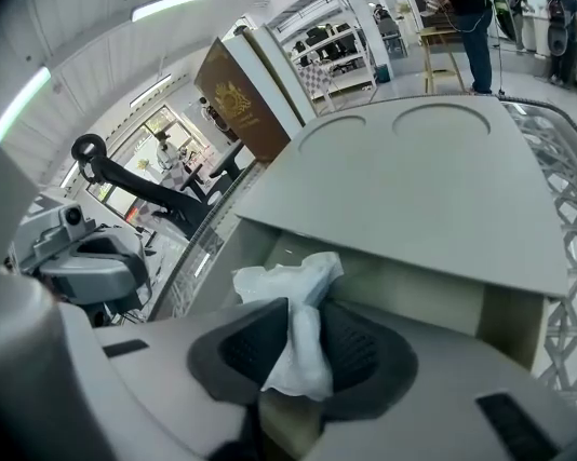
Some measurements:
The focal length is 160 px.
camera to the spot at pixel (386,172) distance pls
In cm, please. A rough figure will do. Answer: 9 centimeters
Length of the straight line joining the spot at pixel (186,105) and the open grey cardboard box near (428,185) (cm)? A rough figure will do. Answer: 618 centimeters
What's the straight distance from the spot at pixel (209,253) over to the spot at pixel (386,172) (cm)? A rough figure will do. Answer: 28 centimeters
Tell me the distance from the viewpoint to the open grey cardboard box near (428,185). In cm, please. A rough figure will do. Answer: 7 centimeters
